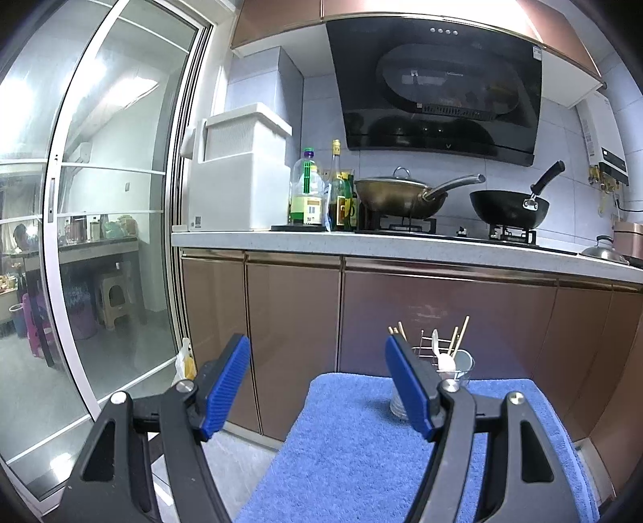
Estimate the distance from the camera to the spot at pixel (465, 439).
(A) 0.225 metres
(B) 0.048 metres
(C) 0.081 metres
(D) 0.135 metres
B
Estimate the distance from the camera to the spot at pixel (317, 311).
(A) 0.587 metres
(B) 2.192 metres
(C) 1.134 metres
A
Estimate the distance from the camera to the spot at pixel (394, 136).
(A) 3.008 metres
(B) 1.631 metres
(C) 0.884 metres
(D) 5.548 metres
C
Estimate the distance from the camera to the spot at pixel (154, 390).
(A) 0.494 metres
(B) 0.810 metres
B
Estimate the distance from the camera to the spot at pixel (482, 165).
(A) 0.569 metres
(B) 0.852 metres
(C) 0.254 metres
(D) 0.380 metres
B
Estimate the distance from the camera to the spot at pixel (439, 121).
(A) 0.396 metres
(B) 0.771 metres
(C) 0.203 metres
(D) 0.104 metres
B
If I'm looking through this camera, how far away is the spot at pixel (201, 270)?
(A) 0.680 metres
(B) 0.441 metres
A
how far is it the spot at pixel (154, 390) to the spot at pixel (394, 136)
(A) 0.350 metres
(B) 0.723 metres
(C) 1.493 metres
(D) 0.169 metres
C
